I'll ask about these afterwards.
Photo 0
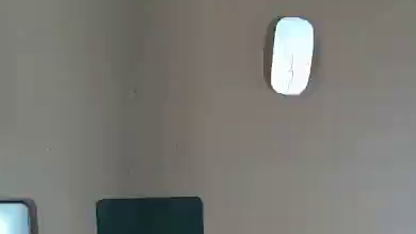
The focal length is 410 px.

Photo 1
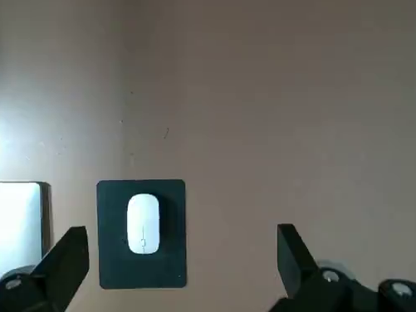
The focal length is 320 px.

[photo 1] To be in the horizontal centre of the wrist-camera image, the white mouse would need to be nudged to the right.
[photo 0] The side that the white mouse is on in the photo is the right.
